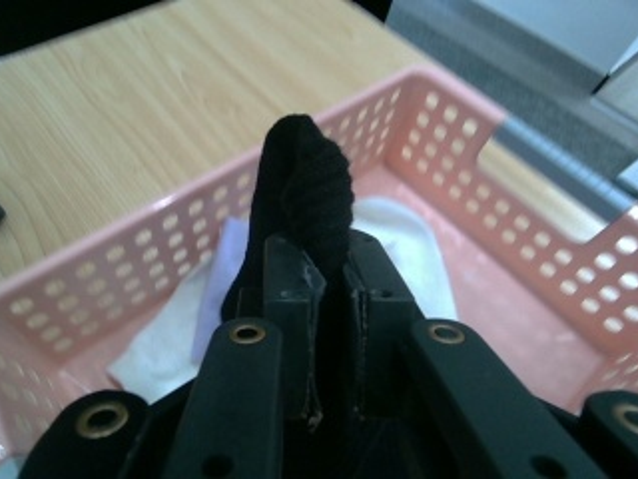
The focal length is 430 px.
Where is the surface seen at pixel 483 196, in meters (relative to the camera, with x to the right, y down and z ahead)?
(0.106, -0.028, 0.291)

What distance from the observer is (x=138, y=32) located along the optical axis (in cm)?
39.6

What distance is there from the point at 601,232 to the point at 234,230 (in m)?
0.20

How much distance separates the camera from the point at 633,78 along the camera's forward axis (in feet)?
5.00

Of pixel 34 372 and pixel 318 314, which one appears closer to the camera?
pixel 318 314

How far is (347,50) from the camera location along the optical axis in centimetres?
41.7

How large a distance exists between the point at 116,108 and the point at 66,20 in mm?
1042

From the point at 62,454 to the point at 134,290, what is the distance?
0.629ft

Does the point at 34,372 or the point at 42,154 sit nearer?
the point at 34,372

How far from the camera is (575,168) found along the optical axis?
24.6 cm

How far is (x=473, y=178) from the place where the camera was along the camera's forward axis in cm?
29.1

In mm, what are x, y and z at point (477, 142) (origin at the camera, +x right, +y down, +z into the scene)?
(97, -60, 277)

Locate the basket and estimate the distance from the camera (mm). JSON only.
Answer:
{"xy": [160, 240], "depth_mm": 215}

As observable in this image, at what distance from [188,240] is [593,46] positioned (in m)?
1.58

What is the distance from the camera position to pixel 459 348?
0.227 ft

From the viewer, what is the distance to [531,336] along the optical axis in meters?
0.28

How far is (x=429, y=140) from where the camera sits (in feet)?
0.99

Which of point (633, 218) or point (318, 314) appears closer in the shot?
point (318, 314)
